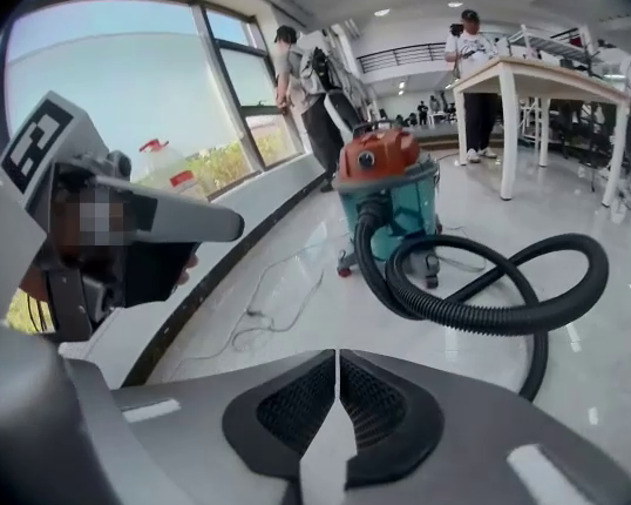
Comparing how far the surface at (486, 280) and the surface at (215, 269) are from the camera, the nearer is the surface at (486, 280).
The actual distance between the surface at (365, 207) and the surface at (215, 269) is close to 899 mm.
Along the camera's viewing axis, the surface at (259, 107) is 1610 mm out.
As for the surface at (370, 233) and the surface at (260, 203), the farther away is the surface at (260, 203).
